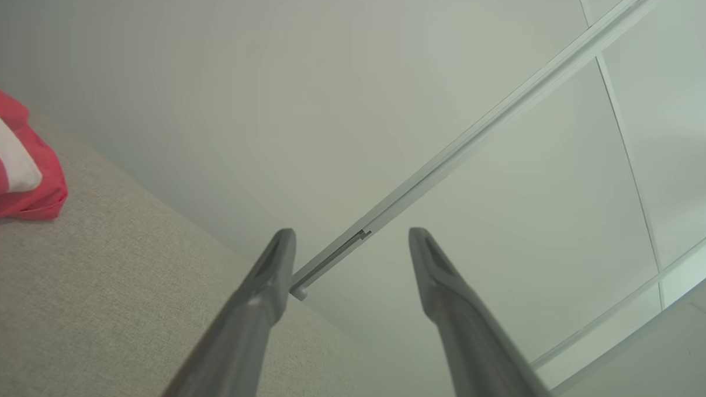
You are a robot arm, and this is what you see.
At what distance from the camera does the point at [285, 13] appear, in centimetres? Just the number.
58.4
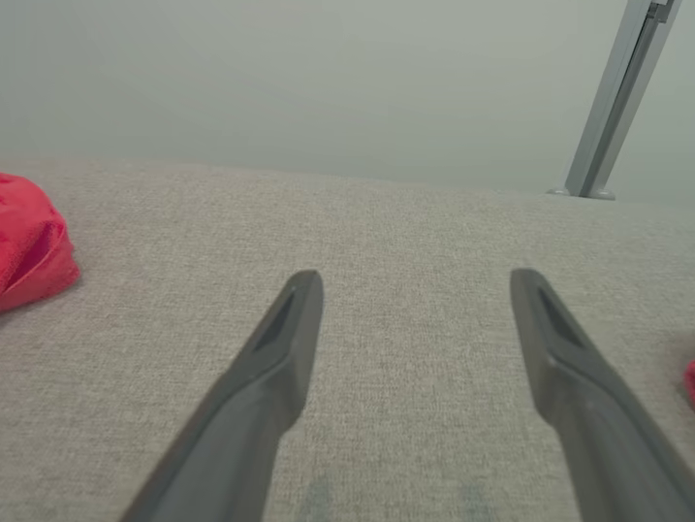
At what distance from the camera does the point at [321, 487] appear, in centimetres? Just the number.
15.1
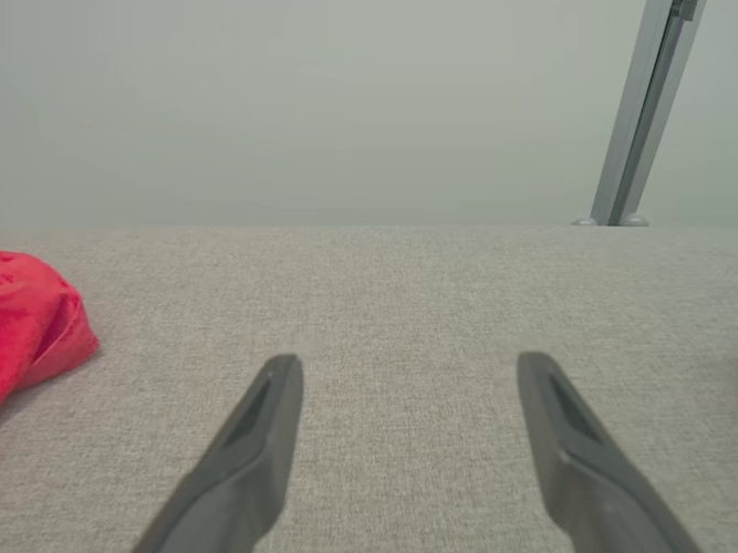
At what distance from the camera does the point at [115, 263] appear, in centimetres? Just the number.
32.7
